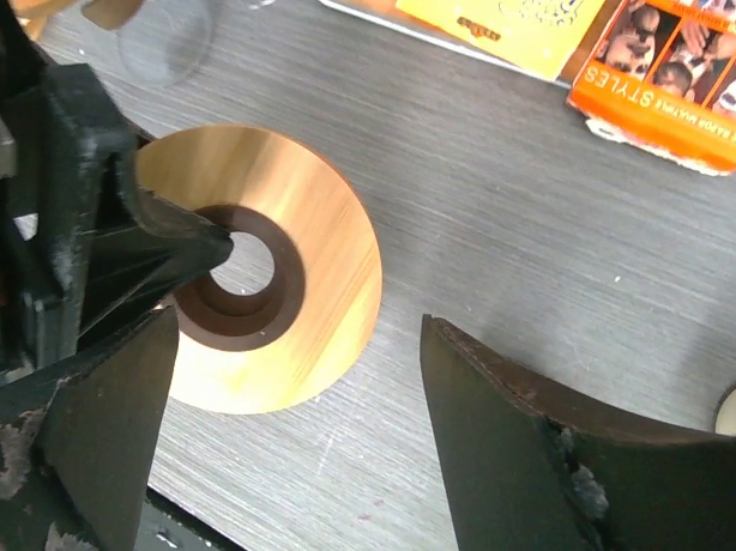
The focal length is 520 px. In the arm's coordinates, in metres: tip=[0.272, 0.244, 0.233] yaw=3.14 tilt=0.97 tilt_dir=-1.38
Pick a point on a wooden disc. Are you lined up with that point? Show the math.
Wooden disc: pixel (272, 343)
Spot straight below the gripper: (336, 317)
Offset right in the picture ≈ -0.027 m
Offset up in the picture ≈ -0.011 m
Picture right, in the arm's axes = (cos(yaw), sin(yaw)) = (cos(3.14), sin(3.14)) = (-1.000, 0.002)
Picture up, in the arm's axes = (-sin(yaw), cos(yaw)) = (-0.002, -1.000)
Move = offset right × picture right + offset up × picture up = -0.027 × (-1.000, 0.002) + (-0.011) × (-0.002, -1.000) = (0.027, 0.011) m
Goal = tip + move = (0.272, 0.244) + (0.027, 0.011) = (0.299, 0.255) m
Distance to move = √(0.027² + 0.011²) = 0.029 m
Lined up (within 0.02 m)? 0.029 ≥ 0.02, so no
